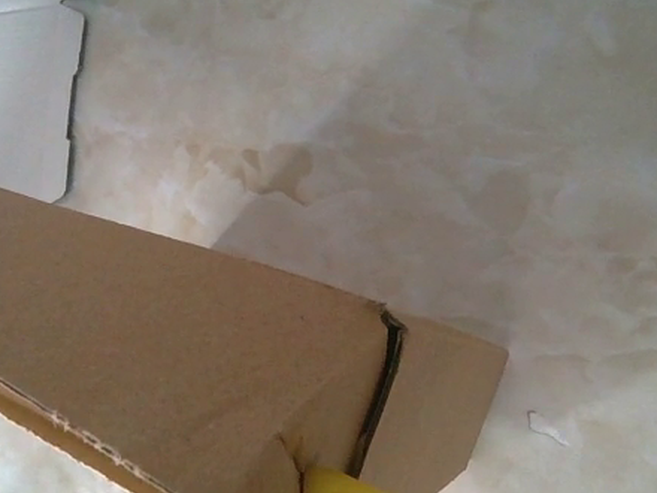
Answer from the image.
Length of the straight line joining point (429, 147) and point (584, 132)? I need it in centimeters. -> About 5.9cm
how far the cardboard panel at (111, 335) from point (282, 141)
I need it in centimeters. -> About 20.4cm
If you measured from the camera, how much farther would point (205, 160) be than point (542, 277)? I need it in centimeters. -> About 7.1cm
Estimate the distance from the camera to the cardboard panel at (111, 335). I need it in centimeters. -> About 9.0cm
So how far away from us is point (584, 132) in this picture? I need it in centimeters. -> About 22.9cm
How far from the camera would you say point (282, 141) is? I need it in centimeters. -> About 28.4cm
